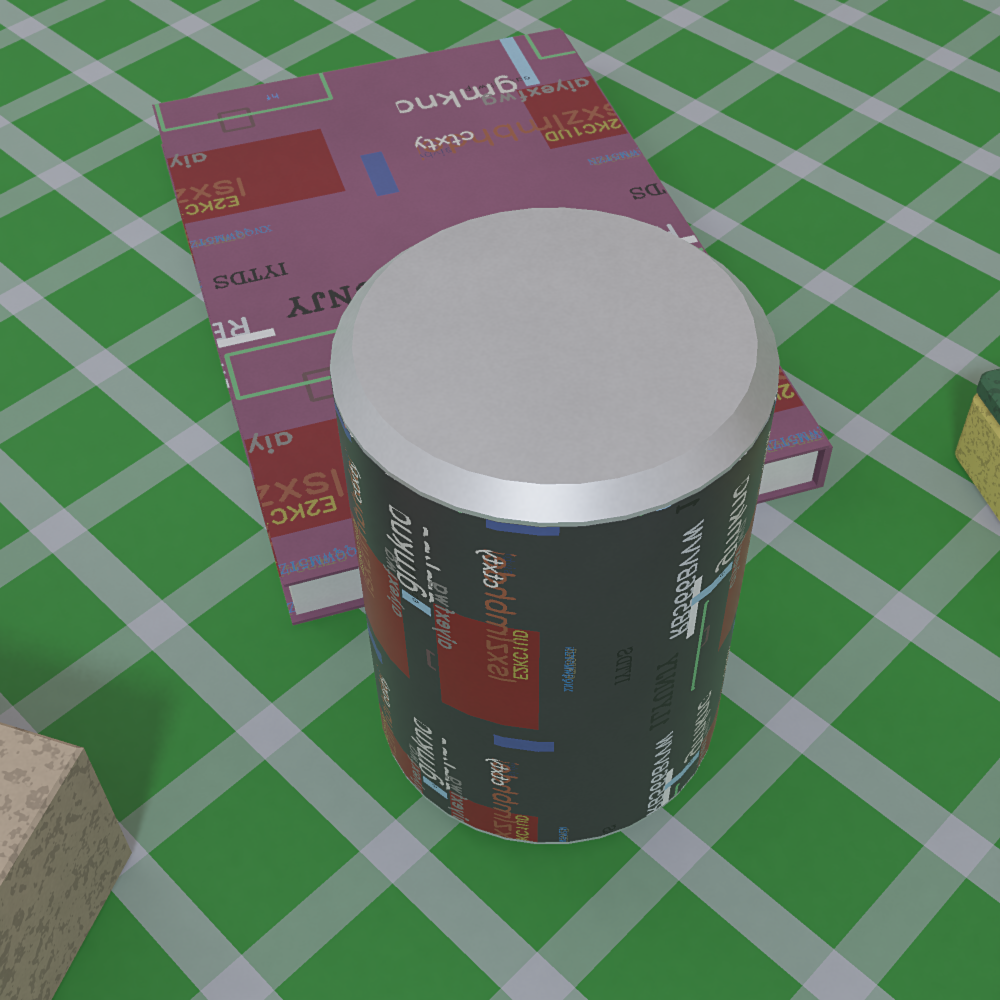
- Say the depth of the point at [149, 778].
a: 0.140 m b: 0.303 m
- b
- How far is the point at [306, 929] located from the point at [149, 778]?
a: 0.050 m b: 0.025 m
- a
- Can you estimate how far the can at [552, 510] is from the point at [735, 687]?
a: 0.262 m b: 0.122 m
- b
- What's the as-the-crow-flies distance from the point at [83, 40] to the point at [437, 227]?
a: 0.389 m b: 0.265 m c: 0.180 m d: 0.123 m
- c
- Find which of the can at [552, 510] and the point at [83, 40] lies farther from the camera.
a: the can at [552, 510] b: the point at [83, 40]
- b
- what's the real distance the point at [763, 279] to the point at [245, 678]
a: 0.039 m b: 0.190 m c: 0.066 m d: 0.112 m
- b
